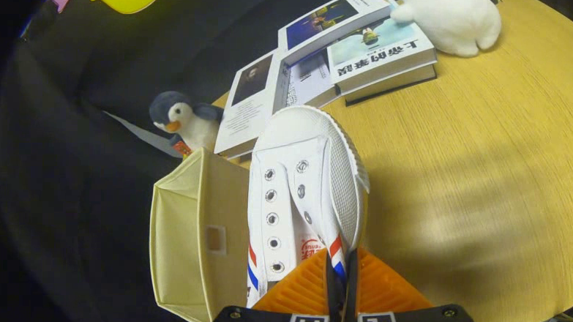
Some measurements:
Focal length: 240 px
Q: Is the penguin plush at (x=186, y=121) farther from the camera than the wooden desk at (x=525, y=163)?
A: Yes
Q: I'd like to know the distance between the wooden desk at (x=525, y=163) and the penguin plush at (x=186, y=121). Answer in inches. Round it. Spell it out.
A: Twenty-five inches
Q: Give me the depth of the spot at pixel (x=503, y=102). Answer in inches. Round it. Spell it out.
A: Nine inches
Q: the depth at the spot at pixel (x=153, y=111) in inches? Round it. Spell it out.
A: Nineteen inches
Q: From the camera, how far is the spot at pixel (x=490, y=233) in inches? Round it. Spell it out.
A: Seven inches
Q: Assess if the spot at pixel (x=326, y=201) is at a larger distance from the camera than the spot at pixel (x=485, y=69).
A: No
